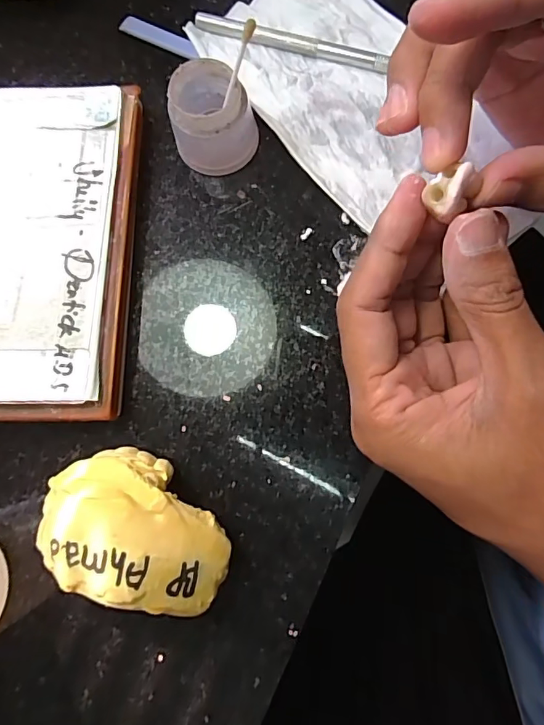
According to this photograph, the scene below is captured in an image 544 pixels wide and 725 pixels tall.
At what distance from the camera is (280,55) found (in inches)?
8.92

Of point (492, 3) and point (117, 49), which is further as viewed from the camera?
point (117, 49)

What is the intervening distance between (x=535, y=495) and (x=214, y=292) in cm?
14.4

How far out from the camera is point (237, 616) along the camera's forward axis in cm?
20.1

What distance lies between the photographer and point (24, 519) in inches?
8.25

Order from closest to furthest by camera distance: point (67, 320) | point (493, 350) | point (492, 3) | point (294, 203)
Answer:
point (492, 3) → point (493, 350) → point (67, 320) → point (294, 203)

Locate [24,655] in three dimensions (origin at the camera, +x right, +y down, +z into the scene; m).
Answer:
(-0.092, 0.107, 0.204)

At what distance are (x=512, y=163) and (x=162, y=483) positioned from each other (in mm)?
163

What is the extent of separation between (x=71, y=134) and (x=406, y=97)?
0.502ft

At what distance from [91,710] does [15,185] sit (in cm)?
20.9

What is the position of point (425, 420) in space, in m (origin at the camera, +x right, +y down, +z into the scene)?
(0.048, 0.016, 0.151)

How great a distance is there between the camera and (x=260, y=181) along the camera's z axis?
0.730 feet

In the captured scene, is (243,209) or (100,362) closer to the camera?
(100,362)

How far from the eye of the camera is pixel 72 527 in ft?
0.578

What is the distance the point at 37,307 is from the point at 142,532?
9.8 centimetres

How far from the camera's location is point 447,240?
0.461 ft

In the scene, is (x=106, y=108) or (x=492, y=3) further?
(x=106, y=108)

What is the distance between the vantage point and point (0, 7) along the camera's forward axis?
241mm

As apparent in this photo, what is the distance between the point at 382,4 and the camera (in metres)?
0.228

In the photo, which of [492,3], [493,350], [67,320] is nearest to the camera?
[492,3]

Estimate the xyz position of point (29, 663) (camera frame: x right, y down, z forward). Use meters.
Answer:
(-0.090, 0.109, 0.204)

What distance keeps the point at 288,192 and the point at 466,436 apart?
0.452 ft

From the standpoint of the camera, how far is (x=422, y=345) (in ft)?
0.592
